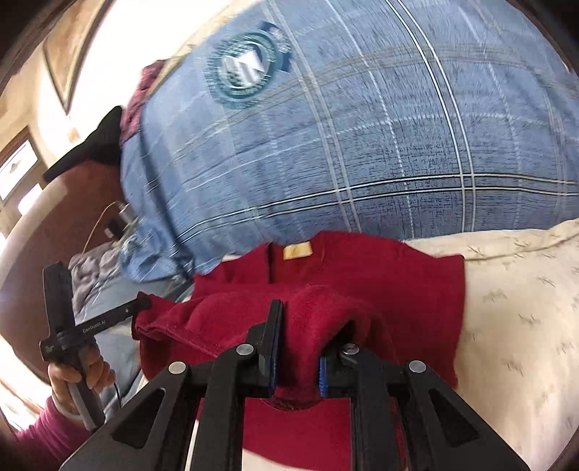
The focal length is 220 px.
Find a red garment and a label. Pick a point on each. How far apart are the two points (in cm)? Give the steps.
Red garment: pixel (416, 290), depth ≈ 18.9 cm
Label: pixel (297, 251), depth ≈ 33.2 cm
Difference across the image ≈ 11.9 cm
Depth difference = 33.2 - 18.9 = 14.3 cm
Straight-line distance = √(difference across the image² + depth difference²) = √(11.9² + 14.3²) = 18.6 cm
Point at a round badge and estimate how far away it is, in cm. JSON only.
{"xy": [246, 65], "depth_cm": 23.9}
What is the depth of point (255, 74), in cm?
24.2
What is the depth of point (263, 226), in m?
0.35
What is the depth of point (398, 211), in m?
0.25
